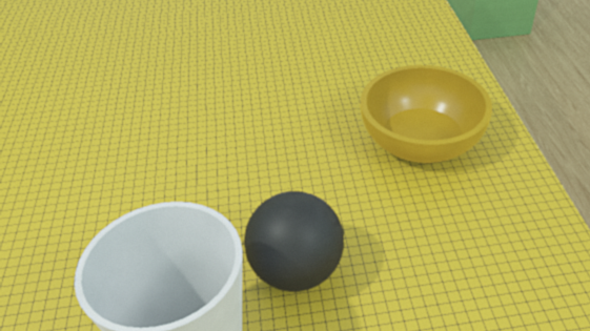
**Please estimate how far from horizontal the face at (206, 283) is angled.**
around 83 degrees

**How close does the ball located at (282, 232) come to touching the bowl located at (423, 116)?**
around 8.7 cm

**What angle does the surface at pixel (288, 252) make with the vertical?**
around 38 degrees

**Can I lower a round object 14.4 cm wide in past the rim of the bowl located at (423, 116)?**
no

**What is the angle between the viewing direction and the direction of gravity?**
around 47 degrees

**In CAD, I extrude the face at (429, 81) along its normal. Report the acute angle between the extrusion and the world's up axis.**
around 75 degrees

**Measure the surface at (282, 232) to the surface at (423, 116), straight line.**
around 21.8 cm

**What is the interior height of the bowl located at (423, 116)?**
around 3.3 cm

